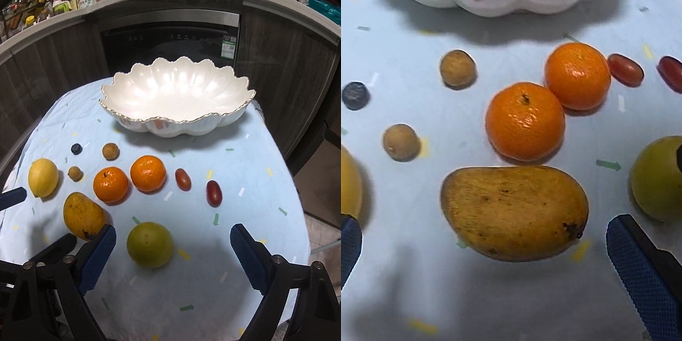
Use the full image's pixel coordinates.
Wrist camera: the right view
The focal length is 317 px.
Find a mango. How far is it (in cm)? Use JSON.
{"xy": [513, 212], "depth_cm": 14.2}
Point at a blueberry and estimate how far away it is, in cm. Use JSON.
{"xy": [356, 94], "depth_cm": 21.6}
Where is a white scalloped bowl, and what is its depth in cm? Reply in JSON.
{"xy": [513, 0], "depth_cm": 20.9}
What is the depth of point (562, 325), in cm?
13.7
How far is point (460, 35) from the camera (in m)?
0.25
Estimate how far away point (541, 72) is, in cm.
22.8
